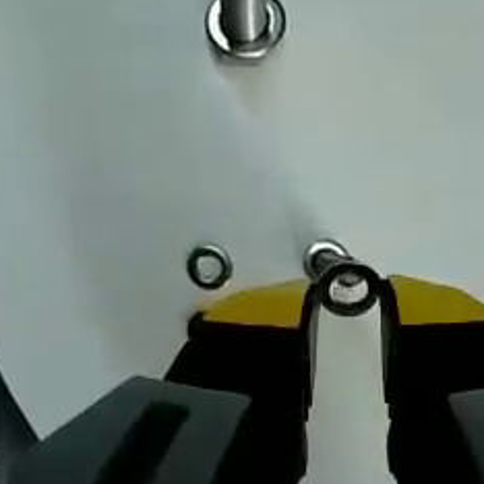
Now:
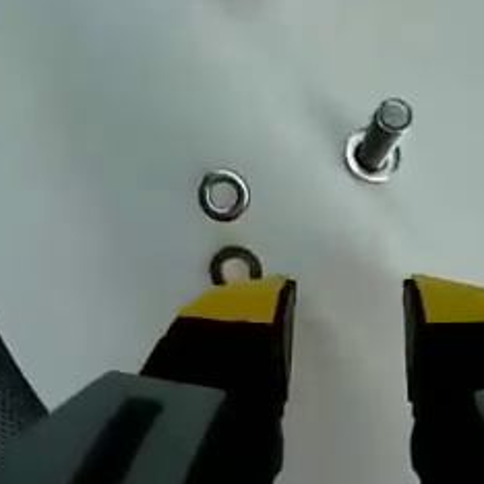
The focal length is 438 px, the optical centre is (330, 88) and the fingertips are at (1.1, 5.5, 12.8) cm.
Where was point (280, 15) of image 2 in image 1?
[283, 114]
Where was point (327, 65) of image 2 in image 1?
[318, 171]
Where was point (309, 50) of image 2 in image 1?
[304, 154]
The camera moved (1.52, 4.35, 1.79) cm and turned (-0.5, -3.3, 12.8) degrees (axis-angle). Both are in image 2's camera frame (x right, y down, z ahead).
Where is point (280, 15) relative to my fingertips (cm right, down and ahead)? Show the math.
Match in image 1: (283, 114)
Lens distortion: small
With the camera's turn undone = (283, 114) rotated by (0.5, 3.3, -12.8) degrees = (315, 117)
Parallax in y = 117 − 15 = 102 px
Pixels from centre = 117 − 88 = 29 px
Depth = (focal length × move down − pixels from centre × move ahead) ÷ parallax = (438 × 4.35 − 29 × 1.79) ÷ 102 = (1905.3 − 51.91) ÷ 102 = 1853.39 ÷ 102 = 18.2 cm
Right of the camera = (x − centre x) × depth ÷ focal length = (280 − 330) × 18.2 ÷ 438 = -2.1 cm
Down from the camera = (y − centre y) × depth ÷ focal length = (15 − 88) × 18.2 ÷ 438 = -3.0 cm
Offset = (right, down, depth) − fingertips = (-2.1, -3.0, 18.2) − (1.1, 5.5, 12.8) = (-3.2, -8.5, 5.4) cm
Between the fingers? no
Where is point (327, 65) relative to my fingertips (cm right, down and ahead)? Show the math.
Match in image 1: (318, 171)
Lens distortion: small
With the camera's turn undone = (318, 171) rotated by (0.5, 3.3, -12.8) degrees = (361, 165)
Parallax in y = 165 − 65 = 100 px
Pixels from centre = 165 − 88 = 77 px
Depth = (focal length × move down − pixels from centre × move ahead) ÷ parallax = (438 × 4.35 − 77 × 1.79) ÷ 100 = (1905.3 − 137.83) ÷ 100 = 1767.47 ÷ 100 = 17.7 cm
Right of the camera = (x − centre x) × depth ÷ focal length = (327 − 330) × 17.7 ÷ 438 = -0.1 cm
Down from the camera = (y − centre y) × depth ÷ focal length = (65 − 88) × 17.7 ÷ 438 = -0.9 cm
Offset = (right, down, depth) − fingertips = (-0.1, -0.9, 17.7) − (1.1, 5.5, 12.8) = (-1.2, -6.4, 4.9) cm
Between the fingers? no
